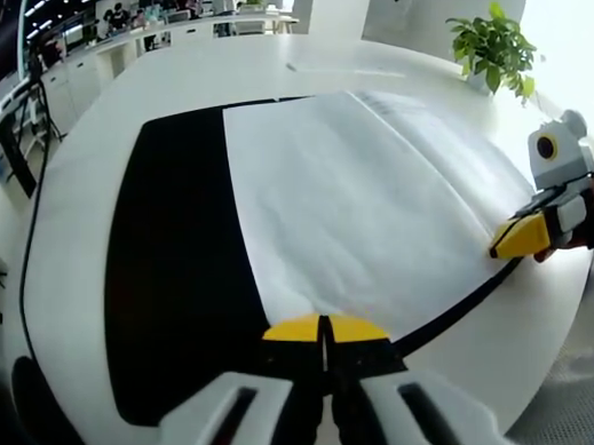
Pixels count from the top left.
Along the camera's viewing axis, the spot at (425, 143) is 233 millimetres out.
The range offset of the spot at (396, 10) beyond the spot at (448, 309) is 1873 millimetres.
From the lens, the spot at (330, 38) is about 767 millimetres away.
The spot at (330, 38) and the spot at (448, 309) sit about 1029 millimetres from each other.
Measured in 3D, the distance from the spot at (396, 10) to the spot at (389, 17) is 161 millimetres.
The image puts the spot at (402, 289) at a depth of 135 millimetres.
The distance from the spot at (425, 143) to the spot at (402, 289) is 181 millimetres.
